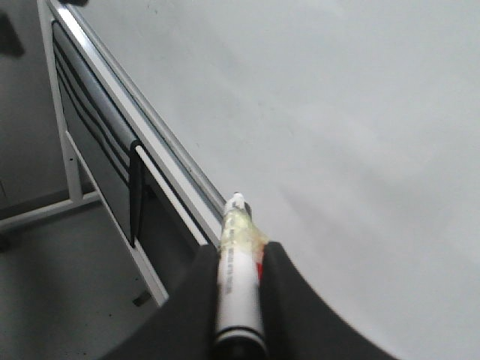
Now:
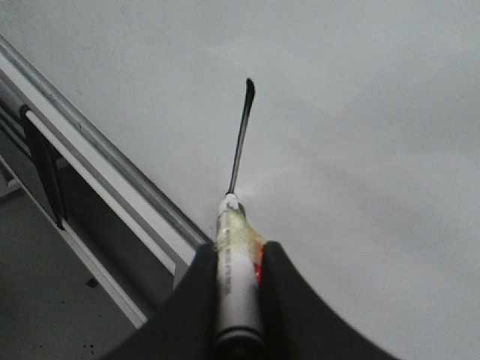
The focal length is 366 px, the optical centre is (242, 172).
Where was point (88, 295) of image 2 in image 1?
[132, 313]
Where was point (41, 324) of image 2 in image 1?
[87, 332]
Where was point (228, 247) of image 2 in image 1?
moved
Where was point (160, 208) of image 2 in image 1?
hidden
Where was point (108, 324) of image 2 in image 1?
hidden
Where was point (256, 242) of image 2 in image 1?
moved
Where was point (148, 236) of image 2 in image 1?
hidden
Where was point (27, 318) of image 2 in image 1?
[76, 324]
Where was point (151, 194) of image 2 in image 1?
hidden
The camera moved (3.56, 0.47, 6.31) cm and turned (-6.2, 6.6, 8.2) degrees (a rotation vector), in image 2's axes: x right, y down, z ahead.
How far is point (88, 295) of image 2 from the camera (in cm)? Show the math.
Same point in image 1: (132, 313)
Lens distortion: small
With the camera's turn undone = (132, 313) rotated by (6.2, -6.6, -8.2) degrees = (108, 291)
Disparity in x = 108 − 88 = 20 px
Pixels from centre = 108 − 242 = -134 px
Depth = (focal length × move right − pixels from centre × move ahead) / disparity = (366 × 3.56 − (-134) × 6.31) / 20 = (1302.96 − (-845.54)) / 20 = 2148.5 / 20 = 107.4 cm
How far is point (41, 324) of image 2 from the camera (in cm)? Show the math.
Same point in image 1: (87, 332)
Lens distortion: small
With the camera's turn undone = (87, 332) rotated by (6.2, -6.6, -8.2) degrees = (65, 317)
Disparity in x = 65 − 41 = 24 px
Pixels from centre = 65 − 242 = -177 px
Depth = (focal length × move right − pixels from centre × move ahead) / disparity = (366 × 3.56 − (-177) × 6.31) / 24 = (1302.96 − (-1116.87)) / 24 = 2419.83 / 24 = 100.8 cm
